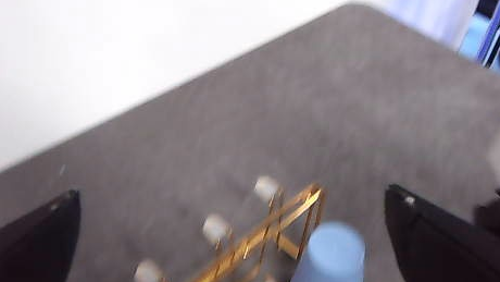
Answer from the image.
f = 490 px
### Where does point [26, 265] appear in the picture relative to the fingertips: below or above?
below

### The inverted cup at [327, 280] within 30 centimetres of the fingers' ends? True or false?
false

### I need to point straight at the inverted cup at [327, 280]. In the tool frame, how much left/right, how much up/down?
right by 9.4 centimetres / down by 26.6 centimetres

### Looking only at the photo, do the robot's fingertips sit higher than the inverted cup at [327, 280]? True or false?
true

